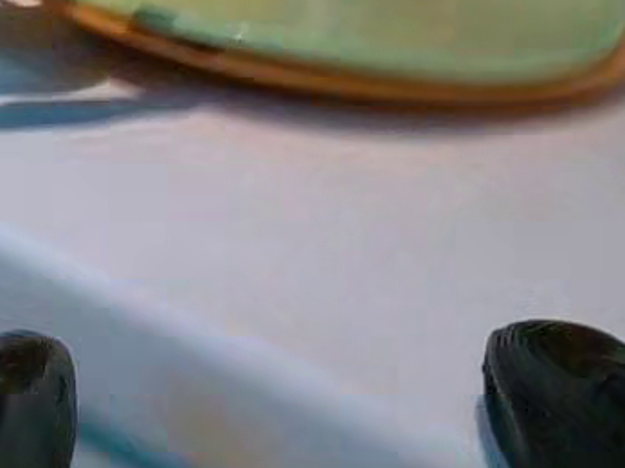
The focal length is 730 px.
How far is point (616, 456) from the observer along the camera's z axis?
75 mm

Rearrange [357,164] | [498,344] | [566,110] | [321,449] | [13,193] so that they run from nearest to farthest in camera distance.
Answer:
[498,344], [321,449], [13,193], [357,164], [566,110]

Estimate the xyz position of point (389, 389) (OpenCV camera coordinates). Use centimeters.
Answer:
(1.2, 2.5, 11.7)

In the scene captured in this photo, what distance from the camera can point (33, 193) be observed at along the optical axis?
6.12 inches

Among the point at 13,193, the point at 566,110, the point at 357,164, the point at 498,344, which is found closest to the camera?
the point at 498,344

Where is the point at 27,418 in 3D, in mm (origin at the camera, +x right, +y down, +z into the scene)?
(-32, 20, 76)

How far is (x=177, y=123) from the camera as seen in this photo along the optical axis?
7.63 inches

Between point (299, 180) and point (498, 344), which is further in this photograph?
point (299, 180)

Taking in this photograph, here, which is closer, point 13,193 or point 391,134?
point 13,193

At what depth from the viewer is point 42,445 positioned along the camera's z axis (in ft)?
0.261

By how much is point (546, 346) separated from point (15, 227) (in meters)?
0.105

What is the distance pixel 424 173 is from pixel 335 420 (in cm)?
8.6

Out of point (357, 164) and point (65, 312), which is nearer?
point (65, 312)

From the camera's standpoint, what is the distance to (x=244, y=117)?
20.1 centimetres

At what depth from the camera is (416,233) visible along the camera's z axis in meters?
0.164

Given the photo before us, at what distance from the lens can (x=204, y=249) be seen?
14.6 centimetres

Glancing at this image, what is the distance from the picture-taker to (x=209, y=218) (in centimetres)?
15.7

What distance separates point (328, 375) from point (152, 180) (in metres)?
0.072

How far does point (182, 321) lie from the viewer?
13.1 cm

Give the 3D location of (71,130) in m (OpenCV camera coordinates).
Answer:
(-0.063, -0.027, 0.184)

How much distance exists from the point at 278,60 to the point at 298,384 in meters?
0.107

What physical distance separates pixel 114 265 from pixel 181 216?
22 millimetres
